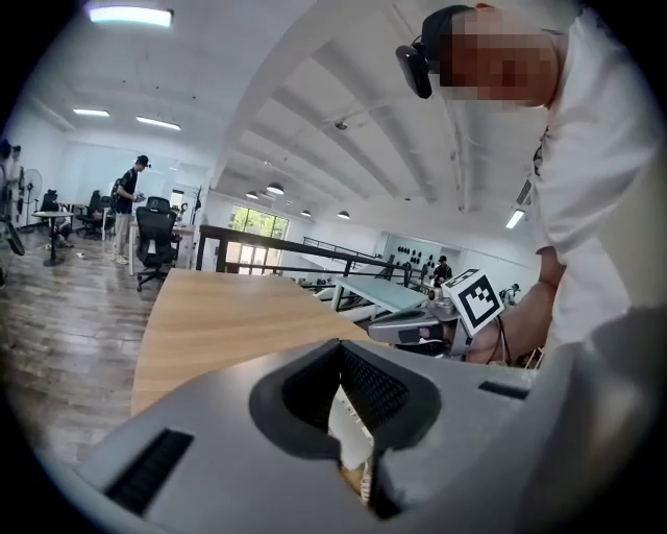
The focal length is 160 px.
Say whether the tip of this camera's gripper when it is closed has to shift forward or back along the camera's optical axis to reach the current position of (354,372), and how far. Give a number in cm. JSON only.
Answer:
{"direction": "back", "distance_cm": 2.2}

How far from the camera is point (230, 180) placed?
5.68 m

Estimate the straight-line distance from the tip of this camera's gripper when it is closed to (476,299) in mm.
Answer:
174

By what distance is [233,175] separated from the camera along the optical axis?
5668 mm

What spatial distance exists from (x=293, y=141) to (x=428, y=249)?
574.0cm

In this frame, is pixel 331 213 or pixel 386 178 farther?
pixel 331 213

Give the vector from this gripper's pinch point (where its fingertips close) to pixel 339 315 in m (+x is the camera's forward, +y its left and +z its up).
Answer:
(0.683, -0.009, -0.210)

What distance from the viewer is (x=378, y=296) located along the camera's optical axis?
1419 mm

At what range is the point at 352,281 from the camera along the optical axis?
1801 mm

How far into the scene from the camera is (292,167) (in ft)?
16.71

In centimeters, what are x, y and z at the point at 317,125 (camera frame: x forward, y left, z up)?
(289.5, 42.3, 318.1)

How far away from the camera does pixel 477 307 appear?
0.15 metres

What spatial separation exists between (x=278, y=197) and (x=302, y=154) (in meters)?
2.81

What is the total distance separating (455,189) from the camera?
10.993ft

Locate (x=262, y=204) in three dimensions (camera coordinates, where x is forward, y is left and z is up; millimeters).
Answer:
(6582, 3378, 2746)

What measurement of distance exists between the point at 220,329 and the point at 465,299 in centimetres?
61.1

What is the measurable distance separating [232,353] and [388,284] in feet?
6.81

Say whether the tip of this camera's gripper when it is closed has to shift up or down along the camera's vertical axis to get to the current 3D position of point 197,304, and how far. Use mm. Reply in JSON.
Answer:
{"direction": "down", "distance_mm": 98}

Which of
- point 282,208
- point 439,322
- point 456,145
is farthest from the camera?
point 282,208

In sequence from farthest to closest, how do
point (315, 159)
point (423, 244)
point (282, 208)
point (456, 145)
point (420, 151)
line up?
point (282, 208), point (423, 244), point (315, 159), point (420, 151), point (456, 145)

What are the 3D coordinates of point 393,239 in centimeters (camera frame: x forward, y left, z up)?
(608.4, -231.4, 102.4)

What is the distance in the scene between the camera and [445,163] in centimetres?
283.2

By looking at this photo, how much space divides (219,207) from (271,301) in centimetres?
737.3

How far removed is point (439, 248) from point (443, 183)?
92.49 inches

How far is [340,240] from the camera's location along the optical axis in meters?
6.72

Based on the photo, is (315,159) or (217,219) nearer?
(315,159)
